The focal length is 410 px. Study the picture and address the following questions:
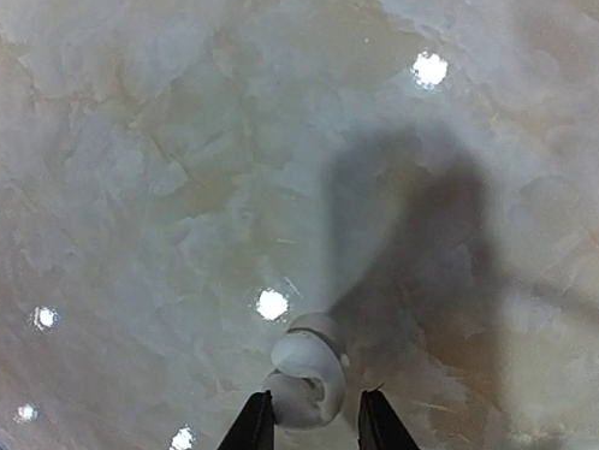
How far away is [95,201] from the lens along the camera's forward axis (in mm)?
120

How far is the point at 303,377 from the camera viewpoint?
3.80 inches

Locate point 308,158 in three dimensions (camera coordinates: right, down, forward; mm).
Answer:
(2, -16, 98)

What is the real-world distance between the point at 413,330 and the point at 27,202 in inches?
5.45

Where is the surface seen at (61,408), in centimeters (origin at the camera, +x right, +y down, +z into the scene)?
(-10.5, 8.2, 14.9)

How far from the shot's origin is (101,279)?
0.410ft

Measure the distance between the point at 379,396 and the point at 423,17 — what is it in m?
0.089

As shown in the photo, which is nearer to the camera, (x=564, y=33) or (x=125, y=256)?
(x=564, y=33)

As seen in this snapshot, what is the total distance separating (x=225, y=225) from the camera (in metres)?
0.108

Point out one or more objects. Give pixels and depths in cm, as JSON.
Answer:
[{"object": "tabletop", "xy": [106, 152], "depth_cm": 11.5}]

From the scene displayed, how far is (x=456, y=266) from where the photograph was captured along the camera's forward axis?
0.305 ft

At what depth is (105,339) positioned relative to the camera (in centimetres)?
13.0

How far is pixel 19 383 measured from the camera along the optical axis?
15.7cm

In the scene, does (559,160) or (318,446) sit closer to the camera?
(559,160)

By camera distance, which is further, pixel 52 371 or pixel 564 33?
pixel 52 371

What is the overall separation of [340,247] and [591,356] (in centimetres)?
7.5

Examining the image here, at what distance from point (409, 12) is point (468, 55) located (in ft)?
0.056

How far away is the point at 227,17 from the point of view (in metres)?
0.097
